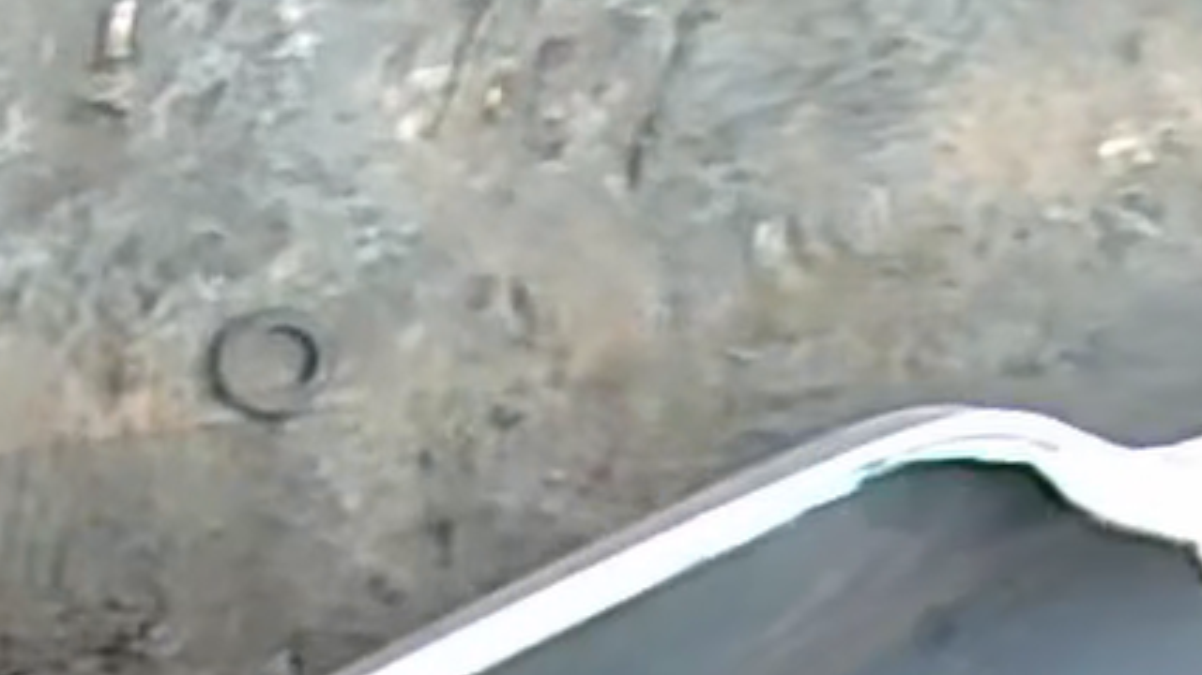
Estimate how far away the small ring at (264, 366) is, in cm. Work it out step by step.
Edges: (201, 366), (326, 366)
True span: about 4.6 cm
Span in the image = 326 - 201 = 125 px
Focal length: about 2140 px
Depth = focal length * true span / span in the image = 2140 * 4.6 / 125 = 78.8 cm
